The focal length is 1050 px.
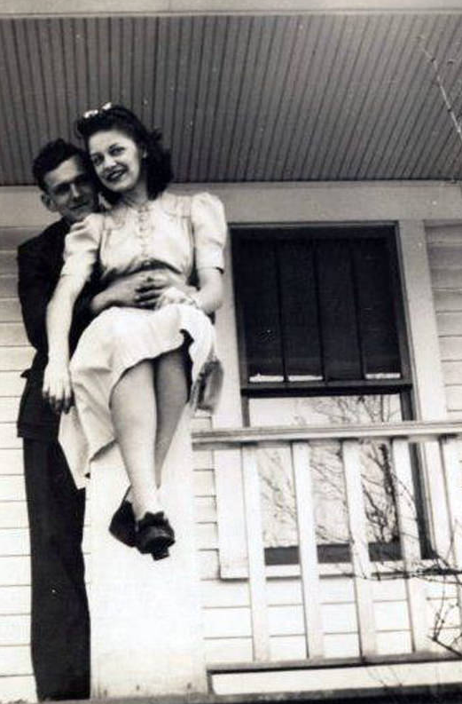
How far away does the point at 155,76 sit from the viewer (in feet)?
15.8

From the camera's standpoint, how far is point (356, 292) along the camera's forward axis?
5614mm

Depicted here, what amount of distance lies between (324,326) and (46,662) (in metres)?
2.48

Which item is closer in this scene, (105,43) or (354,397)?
(105,43)

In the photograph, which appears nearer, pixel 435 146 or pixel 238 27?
pixel 238 27

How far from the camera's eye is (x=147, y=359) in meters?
3.23

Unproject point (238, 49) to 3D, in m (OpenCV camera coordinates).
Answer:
(0.03, -1.35, 4.66)

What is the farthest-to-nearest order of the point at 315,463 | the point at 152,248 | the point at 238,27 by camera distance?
the point at 315,463 > the point at 238,27 > the point at 152,248

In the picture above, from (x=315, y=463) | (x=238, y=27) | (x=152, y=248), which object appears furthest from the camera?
(x=315, y=463)

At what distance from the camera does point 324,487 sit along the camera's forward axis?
532 centimetres

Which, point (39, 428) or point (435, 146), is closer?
point (39, 428)

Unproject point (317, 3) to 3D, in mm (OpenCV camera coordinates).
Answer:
(372, -1487, 4472)

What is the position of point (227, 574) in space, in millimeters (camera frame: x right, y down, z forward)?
(-17, 1054, 4987)

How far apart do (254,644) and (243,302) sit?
2.33 m

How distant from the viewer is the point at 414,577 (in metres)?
3.62

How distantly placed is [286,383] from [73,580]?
1956 millimetres

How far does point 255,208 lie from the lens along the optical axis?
5.59 meters

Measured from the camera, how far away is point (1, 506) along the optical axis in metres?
5.06

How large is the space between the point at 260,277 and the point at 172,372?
7.71ft

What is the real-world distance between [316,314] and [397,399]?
61 centimetres

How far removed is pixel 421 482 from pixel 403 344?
2.40ft

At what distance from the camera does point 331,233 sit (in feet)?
18.7

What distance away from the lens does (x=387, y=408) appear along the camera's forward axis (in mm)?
5482
